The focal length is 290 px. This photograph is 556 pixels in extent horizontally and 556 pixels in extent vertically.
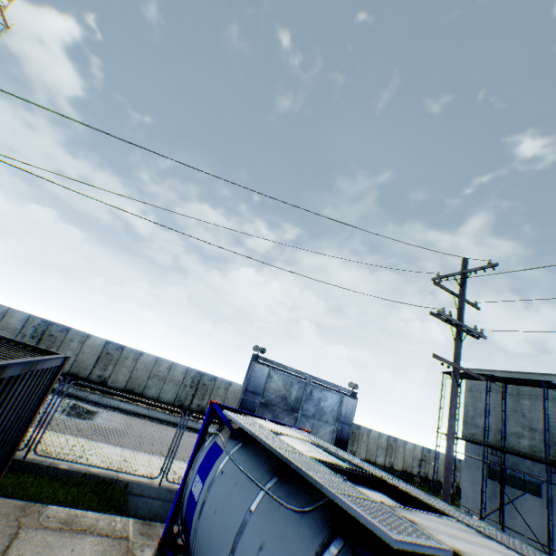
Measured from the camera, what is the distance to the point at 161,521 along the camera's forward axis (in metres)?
8.87

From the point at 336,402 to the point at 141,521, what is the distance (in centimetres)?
2318

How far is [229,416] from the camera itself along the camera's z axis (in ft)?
19.9

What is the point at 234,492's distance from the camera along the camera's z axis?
4.51 m

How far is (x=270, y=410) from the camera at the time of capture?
80.9 ft

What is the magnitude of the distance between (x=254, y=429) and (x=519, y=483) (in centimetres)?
2228

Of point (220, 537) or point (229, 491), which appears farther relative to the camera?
point (229, 491)

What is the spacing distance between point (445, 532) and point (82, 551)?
639 cm

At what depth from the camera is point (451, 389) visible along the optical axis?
885 centimetres

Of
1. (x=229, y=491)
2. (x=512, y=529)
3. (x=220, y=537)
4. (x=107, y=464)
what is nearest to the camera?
(x=220, y=537)

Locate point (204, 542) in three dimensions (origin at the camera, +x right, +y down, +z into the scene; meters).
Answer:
(-1.16, 4.15, 4.53)

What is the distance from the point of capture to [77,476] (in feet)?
27.1

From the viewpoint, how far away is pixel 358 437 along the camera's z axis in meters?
28.0

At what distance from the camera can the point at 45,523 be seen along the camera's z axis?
5.74 m

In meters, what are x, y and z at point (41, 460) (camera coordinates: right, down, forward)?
(-6.68, 5.17, 8.13)

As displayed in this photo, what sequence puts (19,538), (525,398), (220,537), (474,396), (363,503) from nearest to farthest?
(363,503) → (220,537) → (19,538) → (525,398) → (474,396)

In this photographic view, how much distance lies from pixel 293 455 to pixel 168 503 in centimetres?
763

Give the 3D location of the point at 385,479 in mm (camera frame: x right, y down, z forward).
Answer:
(1713, 3235, 4655)

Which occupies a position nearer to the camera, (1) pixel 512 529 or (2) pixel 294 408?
(1) pixel 512 529

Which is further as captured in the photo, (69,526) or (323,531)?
(69,526)

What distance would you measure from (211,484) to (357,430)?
88.2 feet

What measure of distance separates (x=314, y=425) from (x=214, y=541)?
24123mm

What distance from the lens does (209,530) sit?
14.9ft
